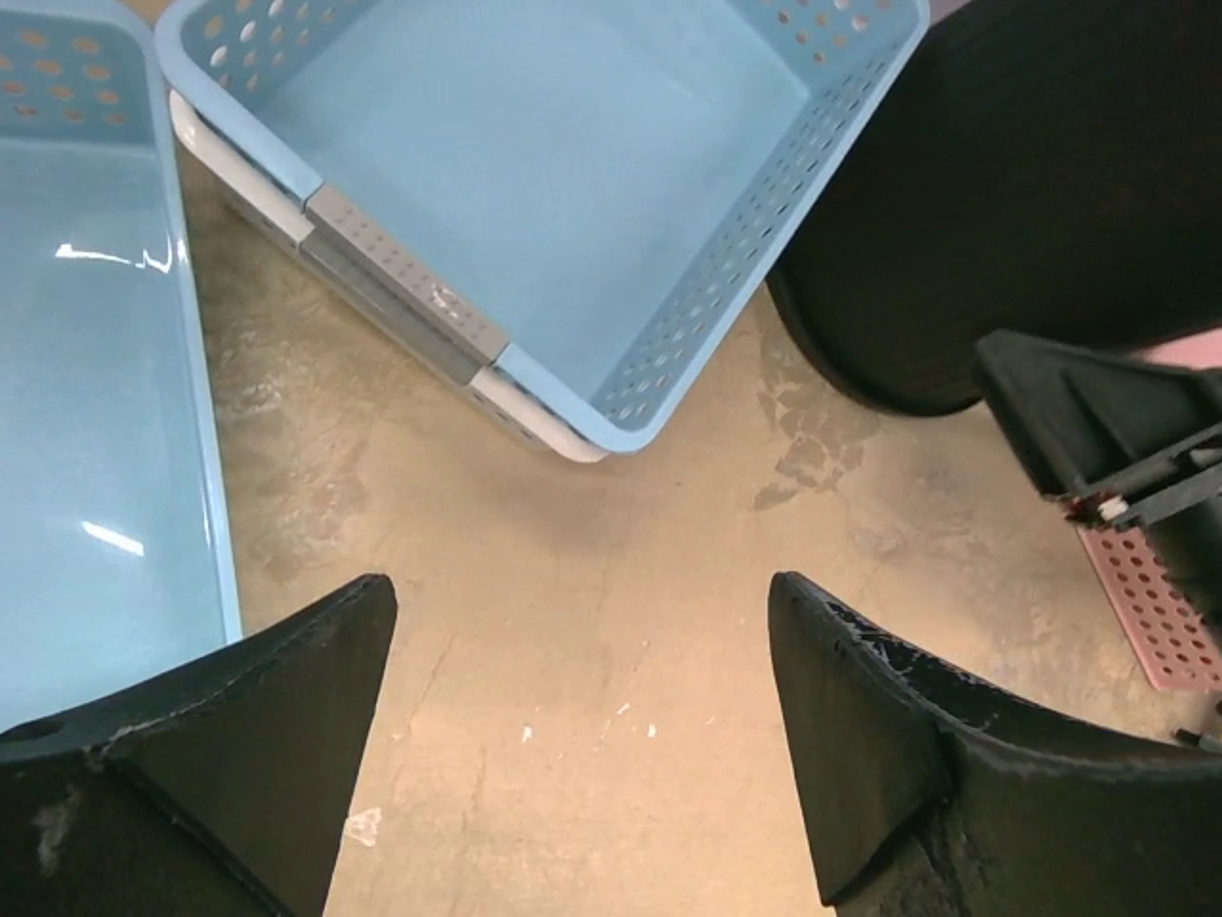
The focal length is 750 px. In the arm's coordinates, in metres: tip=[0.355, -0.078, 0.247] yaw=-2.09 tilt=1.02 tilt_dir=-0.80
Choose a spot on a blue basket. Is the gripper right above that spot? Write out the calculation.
Blue basket: at (569, 182)
Going straight down, the gripper lands at: (403, 571)
Offset right in the image ≈ 0.071 m
Offset up in the image ≈ 0.197 m
Image right, in the arm's axes = (cos(yaw), sin(yaw)) = (cos(-2.09), sin(-2.09)) = (-0.496, -0.868)
Image up, in the arm's axes = (-sin(yaw), cos(yaw)) = (0.868, -0.496)
Move = offset right · image right + offset up · image up = 0.071 · (-0.496, -0.868) + 0.197 · (0.868, -0.496) = (0.136, -0.159) m
New position = tip + move = (0.355, -0.078) + (0.136, -0.159) = (0.491, -0.237) m
Distance to move = √(0.136² + (-0.159)²) = 0.209 m
Lined up (within 0.02 m)? 0.209 ≥ 0.02, so no
